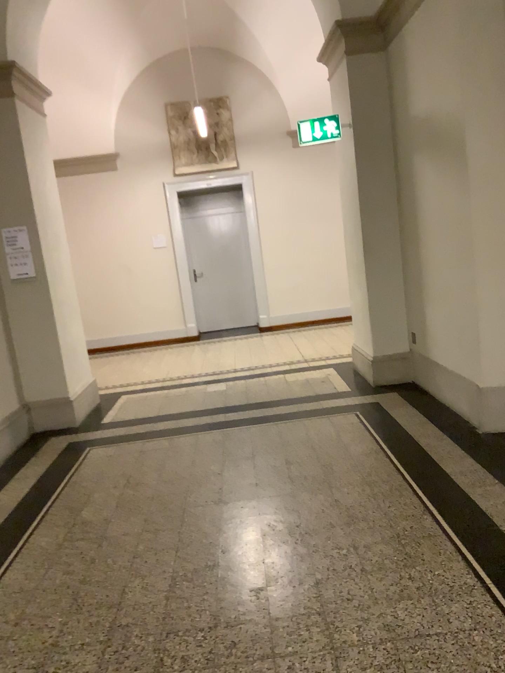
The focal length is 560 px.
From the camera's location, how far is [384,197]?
4742 mm

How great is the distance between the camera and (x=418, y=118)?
392 centimetres

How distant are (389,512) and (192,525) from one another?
3.16 ft

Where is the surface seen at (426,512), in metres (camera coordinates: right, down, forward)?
(0.82, 0.86, 2.62)

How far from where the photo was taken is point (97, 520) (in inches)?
117

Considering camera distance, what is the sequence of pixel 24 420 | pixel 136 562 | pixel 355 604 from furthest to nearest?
pixel 24 420, pixel 136 562, pixel 355 604

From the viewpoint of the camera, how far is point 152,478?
11.3 ft

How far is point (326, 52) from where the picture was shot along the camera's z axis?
4707 millimetres

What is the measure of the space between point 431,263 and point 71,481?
2.88m

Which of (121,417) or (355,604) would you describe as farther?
(121,417)

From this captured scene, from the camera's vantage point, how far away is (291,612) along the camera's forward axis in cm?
206

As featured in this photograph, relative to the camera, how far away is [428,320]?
168 inches

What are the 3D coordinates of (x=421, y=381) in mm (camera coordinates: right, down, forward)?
(1421, 437, 4699)

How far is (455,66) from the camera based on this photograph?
3.35m

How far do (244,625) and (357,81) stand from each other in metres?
4.11

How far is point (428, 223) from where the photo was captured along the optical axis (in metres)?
4.02

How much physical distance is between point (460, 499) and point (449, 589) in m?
0.68

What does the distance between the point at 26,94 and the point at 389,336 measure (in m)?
3.68

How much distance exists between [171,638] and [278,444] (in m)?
1.84

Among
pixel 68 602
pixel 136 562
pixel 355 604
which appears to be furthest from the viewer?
pixel 136 562

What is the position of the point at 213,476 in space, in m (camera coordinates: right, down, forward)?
(-0.23, 0.88, 3.37)

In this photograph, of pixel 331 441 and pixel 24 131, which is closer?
pixel 331 441
